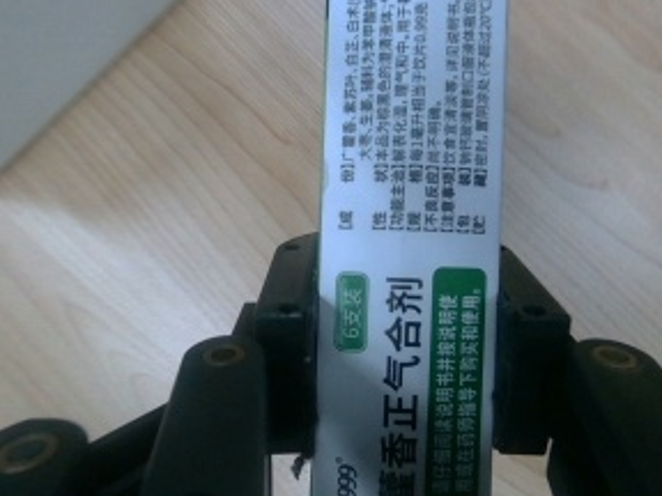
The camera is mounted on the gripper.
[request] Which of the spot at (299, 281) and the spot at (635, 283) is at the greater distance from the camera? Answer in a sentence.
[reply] Of the spot at (299, 281) and the spot at (635, 283), the one farther from the camera is the spot at (635, 283).
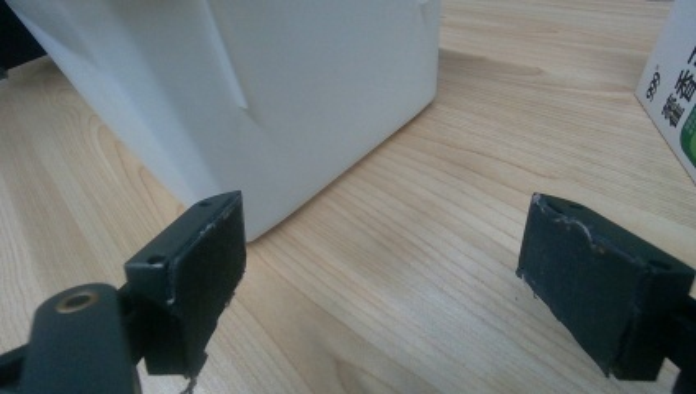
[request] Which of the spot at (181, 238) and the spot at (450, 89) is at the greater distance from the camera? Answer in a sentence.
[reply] Of the spot at (181, 238) and the spot at (450, 89), the one farther from the camera is the spot at (450, 89).
